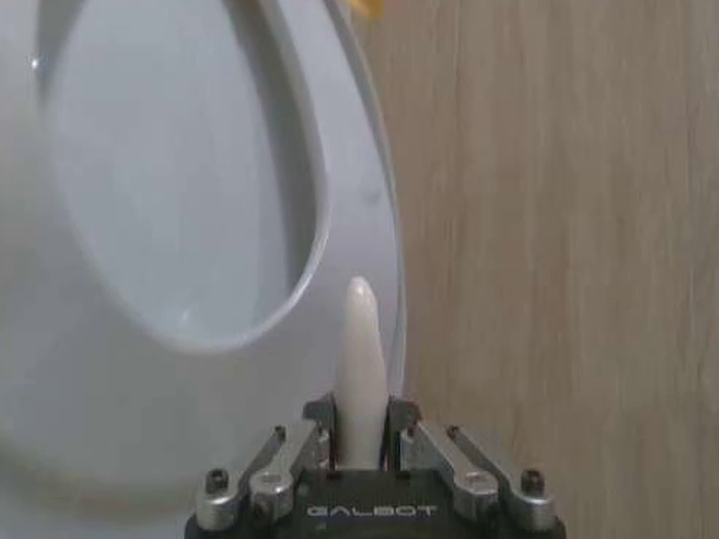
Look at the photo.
(1) Report the depth value at the surface at [512, 326].
Solution: 66 cm
(2) camera to the surface at [115, 232] distance pls
Solution: 31 cm
(3) Which is farther from the spot the photo was taken from, the surface at [641, 161] or the surface at [80, 367]?
Solution: the surface at [641, 161]
(4) Which has more distance from the camera: the surface at [77, 289] or the surface at [303, 154]?
Solution: the surface at [303, 154]
(5) How far do you reckon the surface at [303, 154] is from the surface at [80, 367]?
Solution: 22 cm
(6) From the camera, how far is the surface at [680, 364]?
Solution: 53 cm
(7) Tell me how far it is between the surface at [680, 364] and the surface at [77, 289].
Solution: 59 cm
